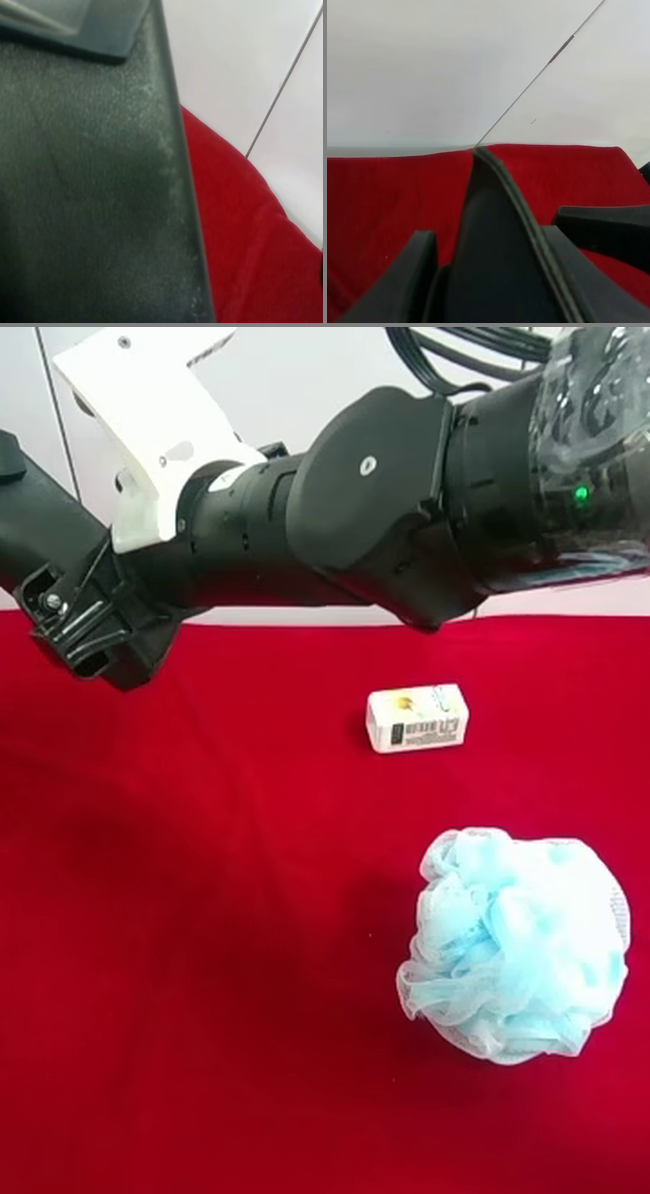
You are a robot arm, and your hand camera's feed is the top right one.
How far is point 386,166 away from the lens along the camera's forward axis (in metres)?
0.471

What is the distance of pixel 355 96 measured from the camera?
394mm

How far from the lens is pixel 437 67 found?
402 millimetres

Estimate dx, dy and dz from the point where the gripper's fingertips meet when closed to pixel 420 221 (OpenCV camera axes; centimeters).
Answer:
(-7.5, 3.8, 33.0)

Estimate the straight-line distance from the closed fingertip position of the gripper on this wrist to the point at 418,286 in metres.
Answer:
0.036

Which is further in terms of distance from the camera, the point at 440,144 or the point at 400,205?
the point at 440,144

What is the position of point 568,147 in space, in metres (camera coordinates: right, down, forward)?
(0.135, -0.023, 0.703)

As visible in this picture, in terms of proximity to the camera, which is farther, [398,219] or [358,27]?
[398,219]

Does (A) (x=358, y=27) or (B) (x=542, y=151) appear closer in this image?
(A) (x=358, y=27)

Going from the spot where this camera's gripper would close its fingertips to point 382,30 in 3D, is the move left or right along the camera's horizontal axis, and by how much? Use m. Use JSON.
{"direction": "left", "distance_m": 0.087}

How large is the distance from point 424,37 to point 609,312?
12.87 inches

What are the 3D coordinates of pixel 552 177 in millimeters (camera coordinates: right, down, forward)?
(97, 24, 622)

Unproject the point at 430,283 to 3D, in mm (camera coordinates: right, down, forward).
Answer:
(-14, 29, 98)

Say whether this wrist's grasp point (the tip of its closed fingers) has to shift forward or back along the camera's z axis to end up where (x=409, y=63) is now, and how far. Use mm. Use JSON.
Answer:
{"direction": "forward", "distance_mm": 262}

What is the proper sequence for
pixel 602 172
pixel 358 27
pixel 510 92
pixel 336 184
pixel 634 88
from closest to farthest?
pixel 358 27
pixel 336 184
pixel 510 92
pixel 634 88
pixel 602 172

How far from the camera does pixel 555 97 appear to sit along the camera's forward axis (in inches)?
21.44

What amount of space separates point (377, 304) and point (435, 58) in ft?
1.105

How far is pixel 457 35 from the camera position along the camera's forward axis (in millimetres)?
376

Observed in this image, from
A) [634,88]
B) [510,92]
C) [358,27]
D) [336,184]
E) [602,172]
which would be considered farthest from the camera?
[602,172]

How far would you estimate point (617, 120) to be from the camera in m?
0.677

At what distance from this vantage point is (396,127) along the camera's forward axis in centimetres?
46.2

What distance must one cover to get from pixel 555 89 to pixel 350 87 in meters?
0.258

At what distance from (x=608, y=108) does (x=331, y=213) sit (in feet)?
1.402

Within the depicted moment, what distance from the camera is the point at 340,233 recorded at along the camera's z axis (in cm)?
38.7

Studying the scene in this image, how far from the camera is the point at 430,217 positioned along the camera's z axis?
18.19 inches

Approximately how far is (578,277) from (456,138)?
1.495 feet

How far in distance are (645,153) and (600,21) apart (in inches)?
19.04
